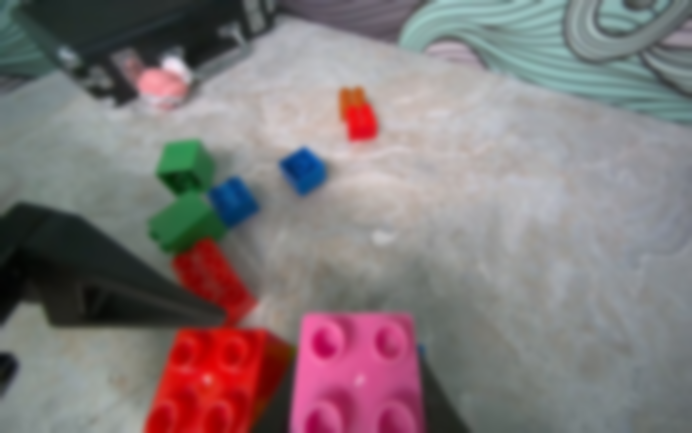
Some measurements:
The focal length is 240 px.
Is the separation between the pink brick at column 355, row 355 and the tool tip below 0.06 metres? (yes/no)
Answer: yes
